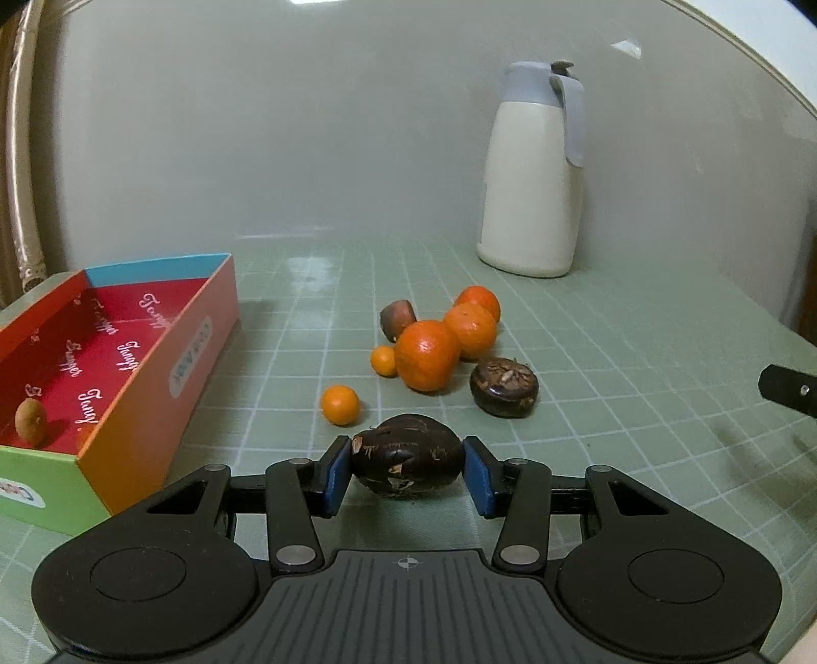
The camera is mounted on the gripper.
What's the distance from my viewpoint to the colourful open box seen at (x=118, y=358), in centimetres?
24.1 centimetres
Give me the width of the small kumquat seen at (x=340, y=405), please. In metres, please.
0.022 metres
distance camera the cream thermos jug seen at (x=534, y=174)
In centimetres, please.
37.6 centimetres
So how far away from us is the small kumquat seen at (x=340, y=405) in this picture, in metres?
0.197 metres
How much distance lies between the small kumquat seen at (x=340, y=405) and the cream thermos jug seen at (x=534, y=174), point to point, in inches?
13.3 inches
